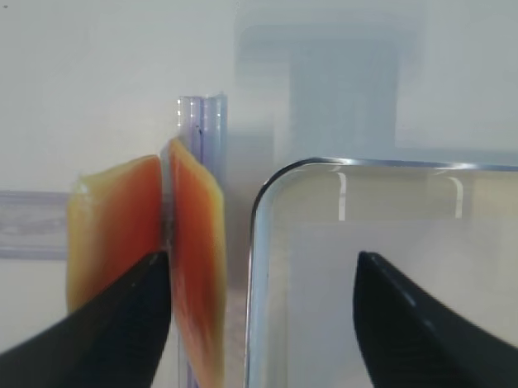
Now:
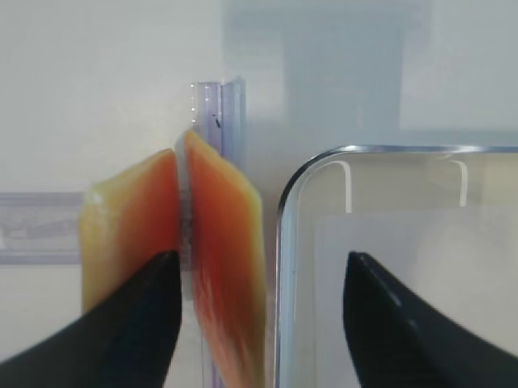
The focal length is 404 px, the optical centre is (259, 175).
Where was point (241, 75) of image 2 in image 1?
[225, 91]
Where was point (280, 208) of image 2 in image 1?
[253, 213]
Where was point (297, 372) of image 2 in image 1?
[267, 371]
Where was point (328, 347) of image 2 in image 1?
[297, 347]
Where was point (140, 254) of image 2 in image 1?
[120, 243]
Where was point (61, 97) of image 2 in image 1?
[58, 105]
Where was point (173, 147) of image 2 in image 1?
[158, 154]
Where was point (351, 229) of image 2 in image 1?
[320, 236]
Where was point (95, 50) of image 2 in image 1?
[91, 64]
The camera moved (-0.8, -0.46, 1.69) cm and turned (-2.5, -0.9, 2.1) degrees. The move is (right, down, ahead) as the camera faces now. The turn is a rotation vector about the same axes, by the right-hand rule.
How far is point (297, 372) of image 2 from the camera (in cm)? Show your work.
In image 1: (267, 371)
Lens distortion: small
With the camera's turn undone = (267, 371) rotated by (2.5, 0.9, -2.1) degrees = (280, 349)
Disparity in y = 349 − 372 = -23 px
Pixels from centre = 349 − 175 = 174 px
Depth = (focal length × move down − pixels from centre × move ahead) ÷ disparity = (404 × (-0.46) − 174 × 1.69) ÷ (-23) = (-185.84 − 294.06) ÷ (-23) = -479.9 ÷ (-23) = 20.9 cm
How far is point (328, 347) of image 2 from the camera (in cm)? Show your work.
In image 1: (297, 347)
Lens distortion: small
With the camera's turn undone = (297, 347) rotated by (2.5, 0.9, -2.1) degrees = (309, 325)
Disparity in y = 325 − 347 = -22 px
Pixels from centre = 325 − 175 = 150 px
Depth = (focal length × move down − pixels from centre × move ahead) ÷ disparity = (404 × (-0.46) − 150 × 1.69) ÷ (-22) = (-185.84 − 253.5) ÷ (-22) = -439.34 ÷ (-22) = 20.0 cm
